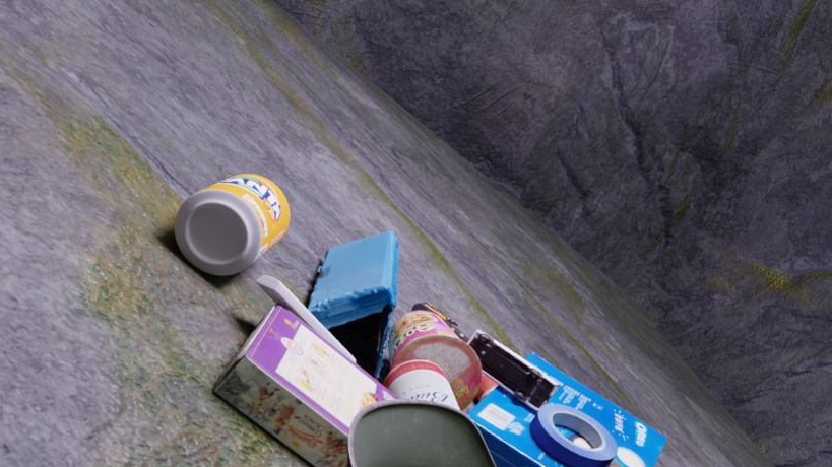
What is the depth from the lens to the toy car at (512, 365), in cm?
101.8
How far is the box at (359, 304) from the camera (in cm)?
104.1
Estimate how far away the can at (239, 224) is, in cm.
89.5
